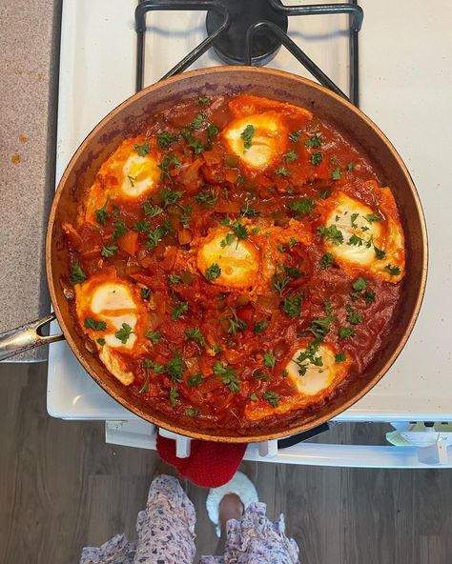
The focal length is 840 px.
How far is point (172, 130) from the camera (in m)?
0.687
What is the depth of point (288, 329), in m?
0.670
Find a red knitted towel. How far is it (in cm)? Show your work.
Pixel: (204, 460)
Edges: (158, 453), (239, 465)
Size in the image = √((239 − 158)² + (465 − 453)²) = 82 px
True size ≈ 8.0 cm
Distance = focal length × true size ÷ size in the image = 840 × 8.0 ÷ 82 = 82.0 cm
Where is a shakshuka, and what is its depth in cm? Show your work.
Pixel: (235, 263)
Edges: (92, 349), (378, 174)
Size in the image = √((378 − 92)² + (349 − 174)²) = 335 px
True size ≈ 26.8 cm
Distance = focal length × true size ÷ size in the image = 840 × 26.8 ÷ 335 = 67.2 cm
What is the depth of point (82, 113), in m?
0.736
